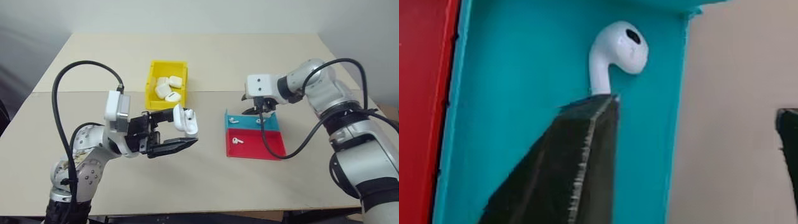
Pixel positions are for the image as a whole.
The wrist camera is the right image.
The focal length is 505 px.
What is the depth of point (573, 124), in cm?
8.0
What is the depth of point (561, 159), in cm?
7.2
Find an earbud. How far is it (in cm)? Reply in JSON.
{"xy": [617, 52], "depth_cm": 15.2}
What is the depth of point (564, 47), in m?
0.153
